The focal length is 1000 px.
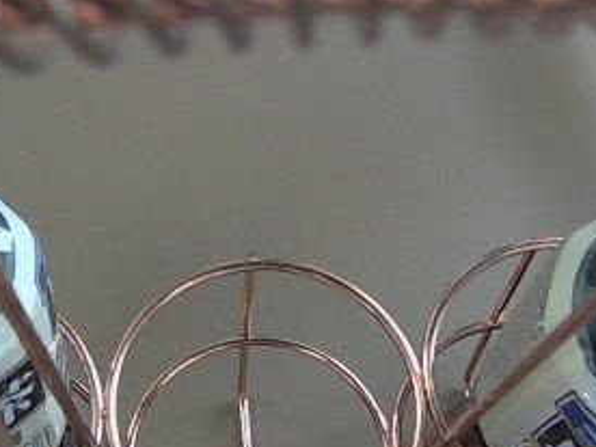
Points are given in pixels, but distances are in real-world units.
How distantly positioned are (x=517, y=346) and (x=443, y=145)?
8.51 inches

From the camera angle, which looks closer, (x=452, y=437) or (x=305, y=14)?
(x=305, y=14)

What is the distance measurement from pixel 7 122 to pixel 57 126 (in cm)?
2.2

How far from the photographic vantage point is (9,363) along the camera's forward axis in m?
0.211

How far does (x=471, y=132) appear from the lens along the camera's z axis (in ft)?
1.508

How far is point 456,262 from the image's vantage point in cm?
42.5

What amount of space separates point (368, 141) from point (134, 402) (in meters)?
0.158

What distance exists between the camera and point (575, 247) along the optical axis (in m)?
0.228

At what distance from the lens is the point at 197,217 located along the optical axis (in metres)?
0.427

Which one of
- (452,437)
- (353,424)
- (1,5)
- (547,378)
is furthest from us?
(353,424)

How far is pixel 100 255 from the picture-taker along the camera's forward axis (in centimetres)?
41.3

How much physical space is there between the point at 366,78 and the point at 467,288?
0.113 meters

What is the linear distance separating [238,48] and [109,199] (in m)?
0.100

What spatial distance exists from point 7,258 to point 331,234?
0.743 feet

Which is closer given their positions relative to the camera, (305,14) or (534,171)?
(305,14)

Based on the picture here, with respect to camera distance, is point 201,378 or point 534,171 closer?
point 201,378

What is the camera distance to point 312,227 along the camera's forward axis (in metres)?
0.429

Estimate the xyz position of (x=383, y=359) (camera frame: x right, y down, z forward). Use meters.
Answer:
(0.034, 0.054, 0.401)

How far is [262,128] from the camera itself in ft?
1.485

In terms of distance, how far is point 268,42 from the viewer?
0.478 m

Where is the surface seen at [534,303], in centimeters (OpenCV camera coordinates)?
(5.6, 1.9, 24.1)

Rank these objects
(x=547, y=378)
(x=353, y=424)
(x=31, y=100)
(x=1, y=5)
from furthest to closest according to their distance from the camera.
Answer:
1. (x=31, y=100)
2. (x=353, y=424)
3. (x=547, y=378)
4. (x=1, y=5)

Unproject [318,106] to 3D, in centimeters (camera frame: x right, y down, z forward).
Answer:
(0.9, -5.2, 46.1)
